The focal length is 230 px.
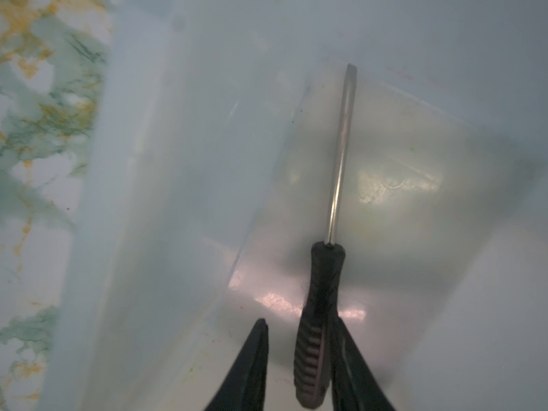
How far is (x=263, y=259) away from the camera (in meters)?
0.122

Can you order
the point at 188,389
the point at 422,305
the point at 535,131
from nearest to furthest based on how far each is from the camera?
the point at 535,131 → the point at 422,305 → the point at 188,389

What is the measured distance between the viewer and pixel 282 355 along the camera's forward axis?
0.435 ft

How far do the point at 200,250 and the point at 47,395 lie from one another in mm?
179

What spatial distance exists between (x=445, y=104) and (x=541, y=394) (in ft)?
0.444

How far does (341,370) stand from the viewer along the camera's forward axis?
0.070 meters

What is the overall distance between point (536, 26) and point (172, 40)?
148mm

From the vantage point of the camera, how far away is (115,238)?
0.146 m

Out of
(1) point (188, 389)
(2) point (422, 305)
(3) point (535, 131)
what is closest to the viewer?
(3) point (535, 131)

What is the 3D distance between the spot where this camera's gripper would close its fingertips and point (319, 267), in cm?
2.7

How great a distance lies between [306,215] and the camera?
111mm

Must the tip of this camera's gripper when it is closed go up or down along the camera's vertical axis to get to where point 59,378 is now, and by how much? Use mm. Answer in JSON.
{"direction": "down", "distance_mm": 69}

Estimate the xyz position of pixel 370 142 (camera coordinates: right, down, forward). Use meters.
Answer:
(0.042, -0.026, 0.096)

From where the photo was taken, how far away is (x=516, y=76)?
0.255ft

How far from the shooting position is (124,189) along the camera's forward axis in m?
0.137

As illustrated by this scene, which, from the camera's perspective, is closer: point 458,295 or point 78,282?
point 458,295

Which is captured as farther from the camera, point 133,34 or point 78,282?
point 78,282

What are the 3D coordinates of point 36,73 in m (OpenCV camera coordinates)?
(-0.129, -0.067, 0.136)

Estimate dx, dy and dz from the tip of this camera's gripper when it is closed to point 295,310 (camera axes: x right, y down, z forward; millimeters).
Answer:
(5, 5, 30)

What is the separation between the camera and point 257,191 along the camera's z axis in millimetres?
116

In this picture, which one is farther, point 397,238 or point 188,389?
point 188,389

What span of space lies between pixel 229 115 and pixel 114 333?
0.153 meters

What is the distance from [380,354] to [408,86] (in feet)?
0.399

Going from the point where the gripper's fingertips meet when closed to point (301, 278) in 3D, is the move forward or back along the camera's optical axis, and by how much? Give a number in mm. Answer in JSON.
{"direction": "forward", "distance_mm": 25}

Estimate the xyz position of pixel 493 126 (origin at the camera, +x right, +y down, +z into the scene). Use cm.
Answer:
(8.5, -2.9, 8.2)

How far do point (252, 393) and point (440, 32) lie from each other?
0.434 feet

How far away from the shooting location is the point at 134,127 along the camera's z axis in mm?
127
